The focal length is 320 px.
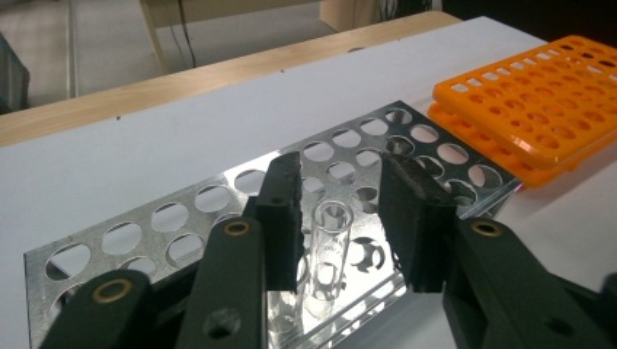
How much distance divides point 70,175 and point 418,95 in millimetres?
369

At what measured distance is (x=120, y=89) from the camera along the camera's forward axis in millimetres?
414

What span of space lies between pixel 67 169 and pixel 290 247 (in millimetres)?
298

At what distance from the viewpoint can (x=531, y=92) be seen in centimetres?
29.8

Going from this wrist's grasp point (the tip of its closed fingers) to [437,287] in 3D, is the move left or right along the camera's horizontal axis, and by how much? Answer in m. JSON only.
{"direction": "right", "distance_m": 0.024}

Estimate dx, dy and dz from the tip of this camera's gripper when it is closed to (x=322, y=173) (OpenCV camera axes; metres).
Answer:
(-0.002, -0.002, 0.072)

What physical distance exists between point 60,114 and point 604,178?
1.905 ft

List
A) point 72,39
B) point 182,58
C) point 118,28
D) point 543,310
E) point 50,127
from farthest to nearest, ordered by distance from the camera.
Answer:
point 118,28 > point 72,39 > point 182,58 > point 50,127 > point 543,310

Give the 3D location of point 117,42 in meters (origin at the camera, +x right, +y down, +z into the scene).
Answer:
(-1.238, -0.854, 2.027)

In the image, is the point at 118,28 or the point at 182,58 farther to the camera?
the point at 118,28

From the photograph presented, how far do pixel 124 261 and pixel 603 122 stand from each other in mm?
363

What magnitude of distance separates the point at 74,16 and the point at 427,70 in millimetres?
2879

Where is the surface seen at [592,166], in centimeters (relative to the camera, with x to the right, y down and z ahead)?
(27.0, -0.8, 29.8)

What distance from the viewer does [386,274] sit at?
0.143 meters

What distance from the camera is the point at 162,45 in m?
1.532

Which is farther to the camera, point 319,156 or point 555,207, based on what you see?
point 555,207

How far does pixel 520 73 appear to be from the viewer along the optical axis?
12.66 inches

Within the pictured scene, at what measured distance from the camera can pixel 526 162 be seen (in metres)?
0.249

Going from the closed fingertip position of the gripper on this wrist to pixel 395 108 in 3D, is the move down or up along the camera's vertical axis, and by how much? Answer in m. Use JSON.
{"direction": "up", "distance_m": 0.051}

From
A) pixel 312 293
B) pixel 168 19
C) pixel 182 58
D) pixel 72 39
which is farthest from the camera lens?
pixel 72 39

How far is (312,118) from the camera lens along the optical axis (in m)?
0.342

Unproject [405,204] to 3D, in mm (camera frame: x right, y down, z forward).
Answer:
(27, 8, 88)

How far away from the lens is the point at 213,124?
33.3 cm

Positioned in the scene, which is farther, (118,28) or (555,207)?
(118,28)

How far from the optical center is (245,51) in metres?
1.923

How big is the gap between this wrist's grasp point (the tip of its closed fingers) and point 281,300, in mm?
61

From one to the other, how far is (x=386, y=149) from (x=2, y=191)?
0.317 m
